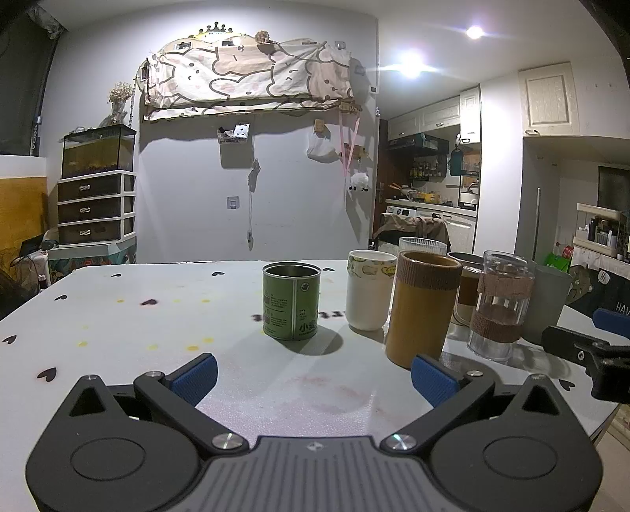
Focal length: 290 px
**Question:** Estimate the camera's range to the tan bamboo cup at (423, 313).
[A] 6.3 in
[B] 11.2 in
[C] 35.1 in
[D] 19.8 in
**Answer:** B

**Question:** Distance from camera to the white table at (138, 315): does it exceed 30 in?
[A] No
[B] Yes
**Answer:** A

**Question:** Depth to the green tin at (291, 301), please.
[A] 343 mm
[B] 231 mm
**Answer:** A

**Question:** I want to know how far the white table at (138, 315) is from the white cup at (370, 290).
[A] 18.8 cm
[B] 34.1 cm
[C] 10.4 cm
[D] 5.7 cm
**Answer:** B

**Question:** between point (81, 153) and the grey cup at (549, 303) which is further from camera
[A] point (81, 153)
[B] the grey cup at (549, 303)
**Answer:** A

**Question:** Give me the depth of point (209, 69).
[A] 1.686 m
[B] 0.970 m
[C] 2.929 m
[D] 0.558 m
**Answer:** B

